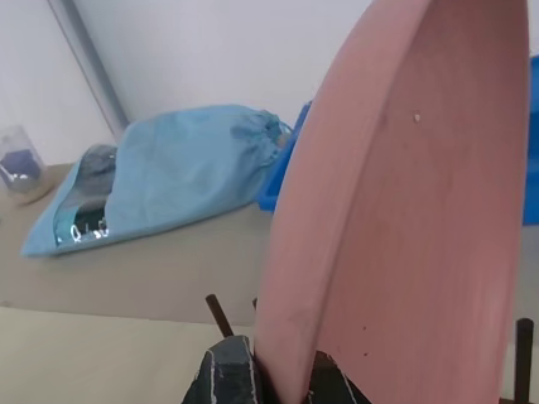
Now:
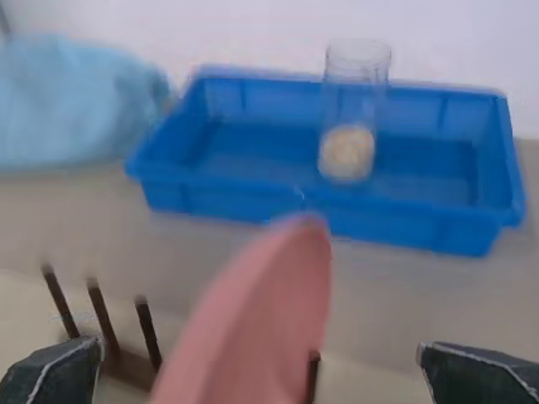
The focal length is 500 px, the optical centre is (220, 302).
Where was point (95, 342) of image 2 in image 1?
on the gripper
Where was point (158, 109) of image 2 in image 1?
[276, 148]
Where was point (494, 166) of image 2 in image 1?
out of view
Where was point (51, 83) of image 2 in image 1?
[175, 150]
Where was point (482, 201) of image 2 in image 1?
out of view
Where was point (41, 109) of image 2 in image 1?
[169, 173]
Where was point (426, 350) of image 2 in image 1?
on the gripper
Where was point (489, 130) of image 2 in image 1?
out of view
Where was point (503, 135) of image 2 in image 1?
out of view
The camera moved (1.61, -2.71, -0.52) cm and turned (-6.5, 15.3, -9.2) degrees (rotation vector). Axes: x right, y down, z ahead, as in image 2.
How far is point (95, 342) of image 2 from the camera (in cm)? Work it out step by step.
Match in image 1: it moves with the camera, so can't triangulate
Depth ≈ 9.9 cm
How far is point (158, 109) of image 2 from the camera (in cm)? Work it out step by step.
Match in image 1: (276, 148)
Lens distortion: small
Corrected for the turn = (276, 148) rotated by (6.5, -15.3, 9.2) degrees = (171, 84)
Disparity in y = 84 − 109 = -25 px
Pixels from centre = 84 − 302 = -218 px
Depth = (focal length × move down − pixels from centre × move ahead) / disparity = (500 × (-2.71) − (-218) × (-0.52)) / (-25) = (-1355 − 113.36) / (-25) = -1468.36 / (-25) = 58.7 cm
